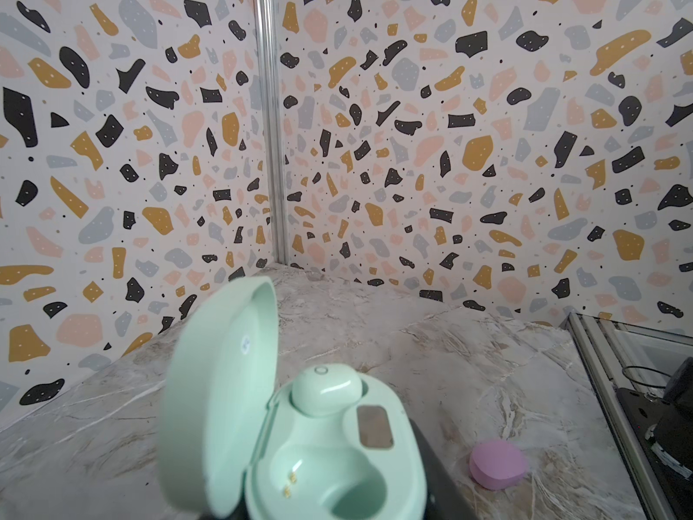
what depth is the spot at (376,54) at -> approx. 0.643 meters
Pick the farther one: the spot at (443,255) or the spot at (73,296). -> the spot at (443,255)
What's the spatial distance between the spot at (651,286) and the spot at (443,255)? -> approx. 0.383 meters
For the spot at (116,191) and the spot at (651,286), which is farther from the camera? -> the spot at (651,286)
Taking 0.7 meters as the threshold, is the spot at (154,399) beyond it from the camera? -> no
